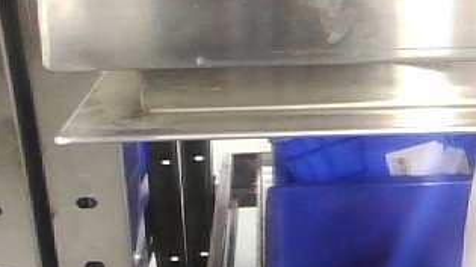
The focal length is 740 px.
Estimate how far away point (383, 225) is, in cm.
90.7
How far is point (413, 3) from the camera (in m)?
0.285
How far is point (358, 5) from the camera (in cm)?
28.5
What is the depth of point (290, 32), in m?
0.287
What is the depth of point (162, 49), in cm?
28.7
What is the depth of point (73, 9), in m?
0.281
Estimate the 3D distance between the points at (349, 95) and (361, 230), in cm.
61.3
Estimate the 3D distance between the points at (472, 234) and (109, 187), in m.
0.564
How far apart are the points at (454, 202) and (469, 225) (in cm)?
3.2
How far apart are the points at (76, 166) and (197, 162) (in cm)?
79.6
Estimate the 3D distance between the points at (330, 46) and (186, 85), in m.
0.071
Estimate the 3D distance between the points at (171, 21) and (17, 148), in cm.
20.7
